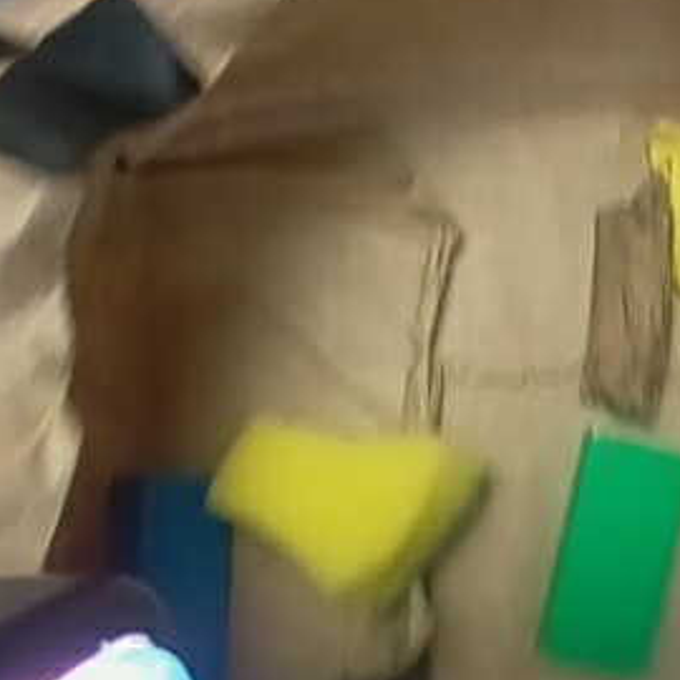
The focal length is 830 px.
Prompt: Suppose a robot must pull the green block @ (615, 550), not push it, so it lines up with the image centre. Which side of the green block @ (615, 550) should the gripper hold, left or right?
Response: left

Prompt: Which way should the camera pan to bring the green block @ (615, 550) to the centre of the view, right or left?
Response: right

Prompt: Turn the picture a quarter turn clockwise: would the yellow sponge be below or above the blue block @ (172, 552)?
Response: below

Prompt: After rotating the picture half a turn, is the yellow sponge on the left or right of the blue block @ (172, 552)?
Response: left

